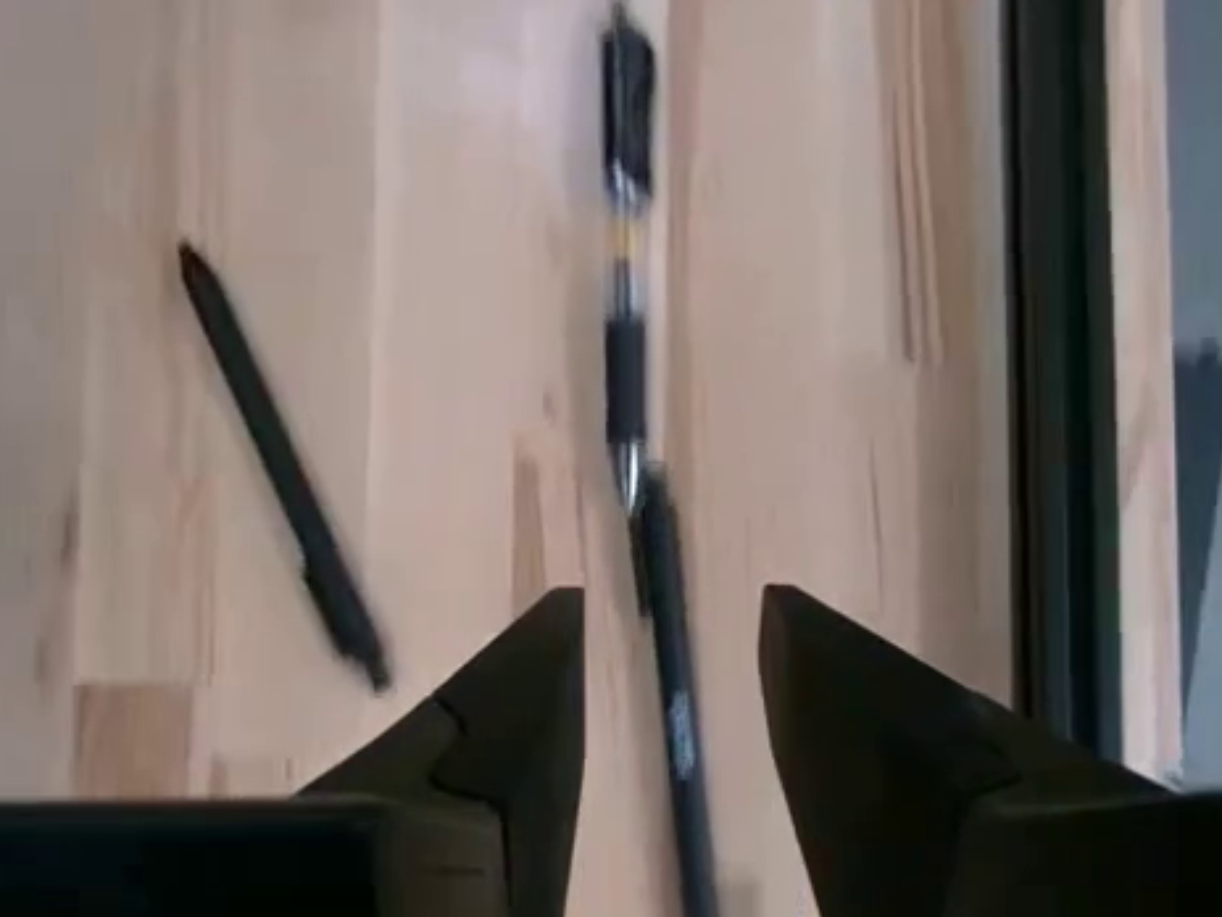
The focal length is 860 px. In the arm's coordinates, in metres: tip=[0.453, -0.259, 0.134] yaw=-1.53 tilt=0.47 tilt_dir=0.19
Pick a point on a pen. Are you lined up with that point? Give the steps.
Pen: pixel (330, 581)
Spot straight below the gripper: (673, 588)
Gap right in the picture ≈ -0.098 m
Gap up in the picture ≈ 0.002 m
Picture right, in the arm's axes = (cos(yaw), sin(yaw)) = (cos(-1.53), sin(-1.53)) = (0.041, -0.999)
Picture up, in the arm's axes = (-sin(yaw), cos(yaw)) = (0.999, 0.041)
Move = gap right × picture right + gap up × picture up = -0.098 × (0.041, -0.999) + 0.002 × (0.999, 0.041) = (-0.002, 0.098) m
New position = tip + move = (0.453, -0.259) + (-0.002, 0.098) = (0.451, -0.161) m
Distance to move = √((-0.002)² + 0.098²) = 0.098 m
Lined up (within 0.02 m)? 0.098 ≥ 0.02, so no
